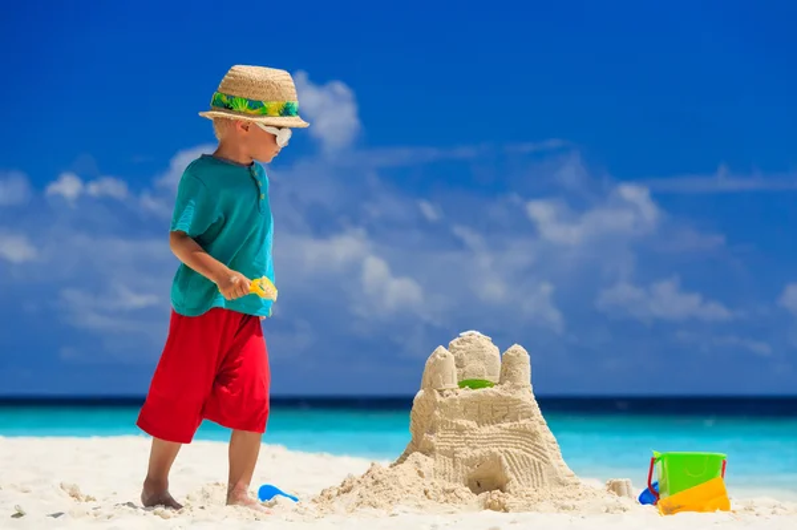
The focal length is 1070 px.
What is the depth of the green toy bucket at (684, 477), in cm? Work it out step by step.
Endpoints: (652, 475), (724, 476)
Real span: about 35.3 cm
Apparent span = sqrt((724 - 652)^2 + (476 - 475)^2) = 72 px
Distance from the camera = focal length * real span / apparent span = 1070 * 35.3 / 72 = 524.6 cm
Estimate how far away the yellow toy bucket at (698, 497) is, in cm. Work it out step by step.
Endpoints: (657, 502), (728, 497)
Real span: about 33.8 cm
Apparent span = sqrt((728 - 657)^2 + (502 - 497)^2) = 71 px
Distance from the camera = focal length * real span / apparent span = 1070 * 33.8 / 71 = 509.4 cm
